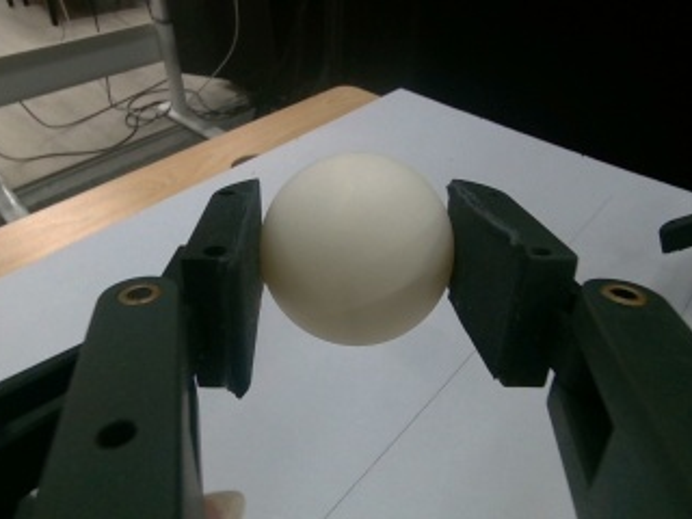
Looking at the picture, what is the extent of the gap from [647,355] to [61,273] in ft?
1.286

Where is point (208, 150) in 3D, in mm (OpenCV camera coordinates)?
(-165, -131, 554)

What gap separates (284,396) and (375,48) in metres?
1.514

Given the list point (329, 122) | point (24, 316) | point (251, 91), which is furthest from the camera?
point (251, 91)

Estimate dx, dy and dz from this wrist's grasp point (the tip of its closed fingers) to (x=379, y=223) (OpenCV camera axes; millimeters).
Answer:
(7, -3, -7)

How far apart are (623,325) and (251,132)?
0.571 metres

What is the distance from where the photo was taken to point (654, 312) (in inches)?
2.93

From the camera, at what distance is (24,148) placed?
6.067 feet

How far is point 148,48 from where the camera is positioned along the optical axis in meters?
1.797

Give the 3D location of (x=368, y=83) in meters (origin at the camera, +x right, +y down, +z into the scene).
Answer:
(0.078, -0.620, 1.653)

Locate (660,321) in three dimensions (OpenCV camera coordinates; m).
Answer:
(0.047, 0.009, 0.073)

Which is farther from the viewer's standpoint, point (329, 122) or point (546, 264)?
point (329, 122)

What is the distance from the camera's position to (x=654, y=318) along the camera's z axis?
0.073 metres

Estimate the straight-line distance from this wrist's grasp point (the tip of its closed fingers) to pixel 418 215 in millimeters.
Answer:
17

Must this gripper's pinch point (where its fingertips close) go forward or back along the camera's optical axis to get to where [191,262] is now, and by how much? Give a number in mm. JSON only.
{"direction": "back", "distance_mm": 29}

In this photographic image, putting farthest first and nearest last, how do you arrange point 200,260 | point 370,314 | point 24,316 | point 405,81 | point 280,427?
point 405,81, point 24,316, point 280,427, point 370,314, point 200,260

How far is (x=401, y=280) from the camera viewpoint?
0.101 meters

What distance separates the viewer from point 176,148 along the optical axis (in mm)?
1889

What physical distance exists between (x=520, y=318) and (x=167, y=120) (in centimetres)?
225.0

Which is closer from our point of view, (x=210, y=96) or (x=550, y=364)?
(x=550, y=364)

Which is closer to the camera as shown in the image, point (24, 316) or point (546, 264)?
point (546, 264)

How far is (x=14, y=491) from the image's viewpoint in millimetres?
62

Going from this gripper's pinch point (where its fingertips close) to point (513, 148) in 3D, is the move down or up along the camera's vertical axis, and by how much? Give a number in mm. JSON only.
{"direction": "up", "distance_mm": 122}

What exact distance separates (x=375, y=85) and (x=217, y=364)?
1.689 metres

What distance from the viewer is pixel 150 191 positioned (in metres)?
0.485

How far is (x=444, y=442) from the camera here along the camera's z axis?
0.883 ft

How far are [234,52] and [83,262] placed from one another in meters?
1.782
